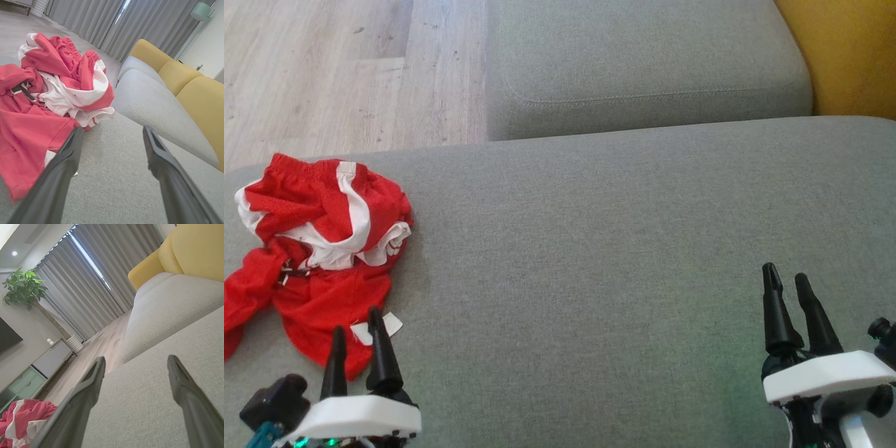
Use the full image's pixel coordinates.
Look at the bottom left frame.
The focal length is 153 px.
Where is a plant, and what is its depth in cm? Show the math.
Position in the image: (25, 287)
Endpoints: (3, 302), (39, 278)
Size in the image = sqrt((39 - 3)**2 + (302 - 278)**2) = 43 px
Physical size ~ 80.5 cm
Distance from the camera = focal length * physical size / size in the image = 153 * 80.5 / 43 = 286.4 cm
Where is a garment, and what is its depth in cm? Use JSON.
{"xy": [25, 418], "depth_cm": 37.8}
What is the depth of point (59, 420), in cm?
6.3
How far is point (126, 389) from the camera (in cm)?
34.7
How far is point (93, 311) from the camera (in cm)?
384.2
